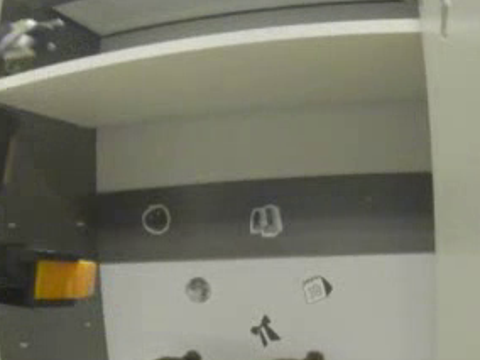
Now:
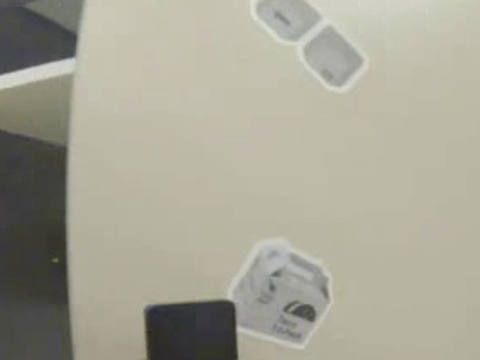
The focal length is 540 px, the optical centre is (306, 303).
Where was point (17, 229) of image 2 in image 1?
[52, 198]
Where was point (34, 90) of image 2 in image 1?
[72, 79]
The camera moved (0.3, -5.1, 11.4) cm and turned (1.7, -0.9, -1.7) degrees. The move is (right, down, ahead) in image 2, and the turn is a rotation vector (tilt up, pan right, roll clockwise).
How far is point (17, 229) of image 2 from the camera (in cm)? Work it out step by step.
In image 1: (52, 198)
Lens distortion: too large to triangulate
Depth ≈ 53.5 cm
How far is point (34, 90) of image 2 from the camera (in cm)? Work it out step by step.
In image 1: (72, 79)
Lens distortion: too large to triangulate
Depth ≈ 38.4 cm
